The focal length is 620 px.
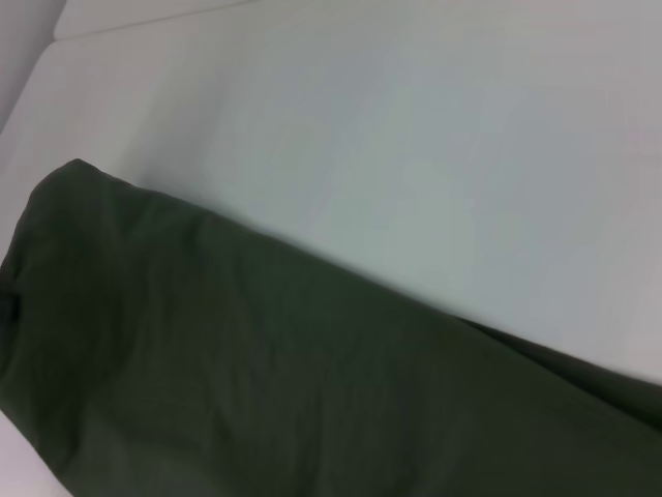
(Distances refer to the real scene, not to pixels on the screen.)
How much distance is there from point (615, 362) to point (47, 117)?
713 mm

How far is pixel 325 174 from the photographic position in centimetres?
41.9

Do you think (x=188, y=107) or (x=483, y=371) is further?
(x=188, y=107)

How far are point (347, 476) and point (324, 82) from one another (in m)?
0.274

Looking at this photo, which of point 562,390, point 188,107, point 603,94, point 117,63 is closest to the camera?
point 562,390

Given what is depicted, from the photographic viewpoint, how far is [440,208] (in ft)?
1.154

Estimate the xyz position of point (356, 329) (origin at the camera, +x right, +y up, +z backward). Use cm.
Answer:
(1.0, -4.5, -35.2)

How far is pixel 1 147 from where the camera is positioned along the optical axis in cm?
82.2

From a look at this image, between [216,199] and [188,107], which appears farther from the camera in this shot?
[188,107]

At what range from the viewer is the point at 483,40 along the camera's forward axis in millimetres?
381

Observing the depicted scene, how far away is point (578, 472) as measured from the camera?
25.9 cm

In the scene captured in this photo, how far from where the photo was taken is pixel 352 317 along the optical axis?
0.357 meters

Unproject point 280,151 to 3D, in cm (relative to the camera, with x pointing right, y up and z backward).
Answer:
(-4.1, 7.2, -45.6)

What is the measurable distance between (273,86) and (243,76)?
0.046 meters

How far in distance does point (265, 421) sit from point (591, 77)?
260 mm

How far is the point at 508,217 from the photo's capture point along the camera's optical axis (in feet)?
1.063

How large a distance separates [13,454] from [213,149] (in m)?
0.302

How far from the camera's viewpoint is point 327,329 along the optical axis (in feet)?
1.194

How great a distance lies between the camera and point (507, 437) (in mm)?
279

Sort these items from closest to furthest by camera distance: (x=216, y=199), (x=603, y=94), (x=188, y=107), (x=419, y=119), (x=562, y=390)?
(x=562, y=390) → (x=603, y=94) → (x=419, y=119) → (x=216, y=199) → (x=188, y=107)

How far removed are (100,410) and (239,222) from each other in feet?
0.531

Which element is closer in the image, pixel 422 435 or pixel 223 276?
pixel 422 435

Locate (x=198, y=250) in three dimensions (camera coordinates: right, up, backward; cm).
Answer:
(-10.2, 0.0, -45.7)
